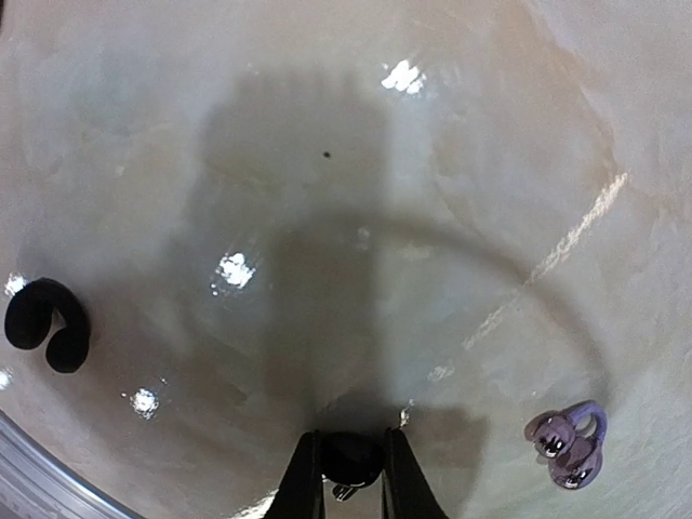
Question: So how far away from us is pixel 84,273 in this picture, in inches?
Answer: Approximately 3.1 inches.

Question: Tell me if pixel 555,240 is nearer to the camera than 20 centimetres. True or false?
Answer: true

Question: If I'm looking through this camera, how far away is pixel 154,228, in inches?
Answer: It's roughly 2.9 inches from the lens.

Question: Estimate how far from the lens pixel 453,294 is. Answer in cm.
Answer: Maybe 7.9 centimetres.

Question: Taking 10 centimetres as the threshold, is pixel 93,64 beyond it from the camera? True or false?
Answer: false

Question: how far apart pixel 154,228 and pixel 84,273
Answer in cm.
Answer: approx 2.7 centimetres

